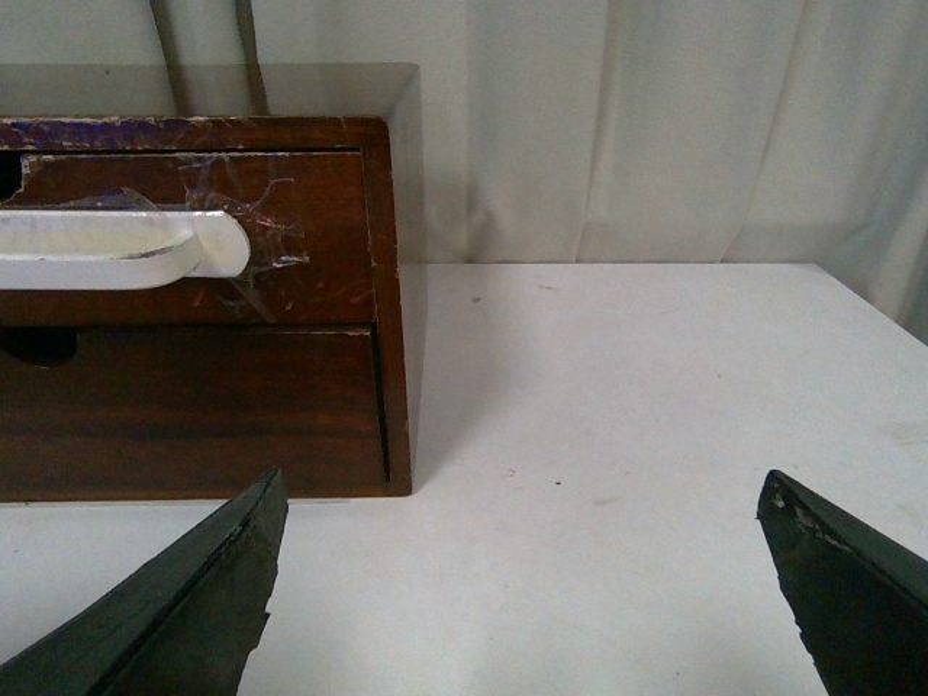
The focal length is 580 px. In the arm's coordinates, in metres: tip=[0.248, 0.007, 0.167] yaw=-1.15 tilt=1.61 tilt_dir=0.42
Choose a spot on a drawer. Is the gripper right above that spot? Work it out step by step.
Drawer: pixel (181, 412)
Going straight down, the gripper lands: below the picture
Offset right in the picture ≈ -0.156 m
Offset up in the picture ≈ 0.172 m
Picture right, in the arm's axes = (cos(yaw), sin(yaw)) = (cos(-1.15), sin(-1.15)) = (0.408, -0.913)
Picture up, in the arm's axes = (-sin(yaw), cos(yaw)) = (0.913, 0.408)
Move = offset right * picture right + offset up * picture up = -0.156 * (0.408, -0.913) + 0.172 * (0.913, 0.408) = (0.093, 0.213) m
Goal = tip + move = (0.248, 0.007) + (0.093, 0.213) = (0.341, 0.220) m
Distance to move = sqrt(0.093^2 + 0.213^2) = 0.232 m
Lined up (within 0.02 m)? 0.232 >= 0.02, so no
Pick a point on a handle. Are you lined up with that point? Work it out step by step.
Handle: pixel (137, 242)
Going straight down, the gripper lands: below the picture
Offset right in the picture ≈ -0.148 m
Offset up in the picture ≈ 0.163 m
Picture right, in the arm's axes = (cos(yaw), sin(yaw)) = (cos(-1.15), sin(-1.15)) = (0.408, -0.913)
Picture up, in the arm's axes = (-sin(yaw), cos(yaw)) = (0.913, 0.408)
Move = offset right * picture right + offset up * picture up = -0.148 * (0.408, -0.913) + 0.163 * (0.913, 0.408) = (0.088, 0.202) m
Goal = tip + move = (0.248, 0.007) + (0.088, 0.202) = (0.336, 0.209) m
Distance to move = sqrt(0.088^2 + 0.202^2) = 0.220 m
Lined up (within 0.02 m)? 0.220 >= 0.02, so no
